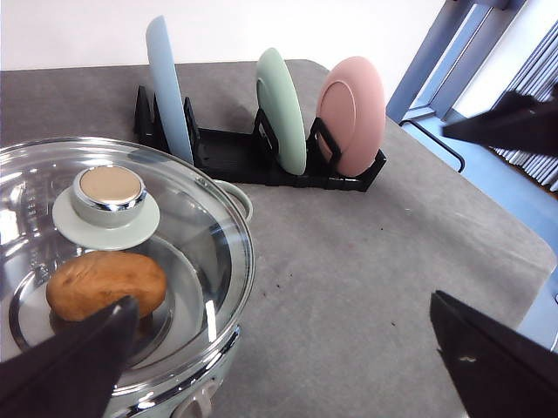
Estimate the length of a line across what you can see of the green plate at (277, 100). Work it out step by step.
Physical span ≈ 19.2 cm
Edges: (262, 54), (302, 173)
Span in the image = √((302 - 262)² + (173 - 54)²) = 126 px
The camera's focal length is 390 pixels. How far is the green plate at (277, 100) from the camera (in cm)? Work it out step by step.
Depth = focal length × physical span / span in the image = 390 × 19.2 / 126 = 59.4 cm
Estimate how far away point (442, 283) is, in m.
0.635
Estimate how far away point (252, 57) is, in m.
1.013
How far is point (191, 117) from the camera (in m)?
0.601
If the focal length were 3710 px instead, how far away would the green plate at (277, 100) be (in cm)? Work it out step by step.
Depth = focal length × physical span / span in the image = 3710 × 19.2 / 126 = 565.3 cm
